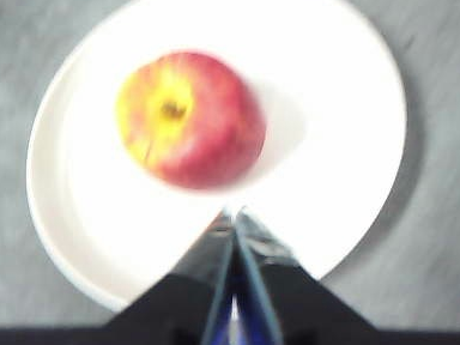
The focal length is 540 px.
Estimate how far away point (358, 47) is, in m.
0.29
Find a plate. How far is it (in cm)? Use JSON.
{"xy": [113, 225], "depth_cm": 28.7}
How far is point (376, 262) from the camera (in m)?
0.25
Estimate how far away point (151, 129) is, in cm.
24.2
